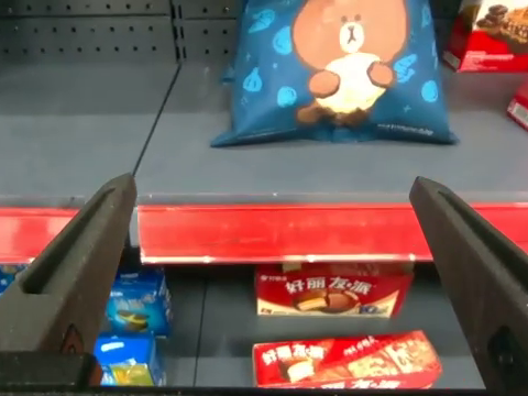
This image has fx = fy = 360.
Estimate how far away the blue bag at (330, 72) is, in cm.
28.6
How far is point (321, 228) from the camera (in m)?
0.257
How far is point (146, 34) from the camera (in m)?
0.461
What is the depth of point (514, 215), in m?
0.254
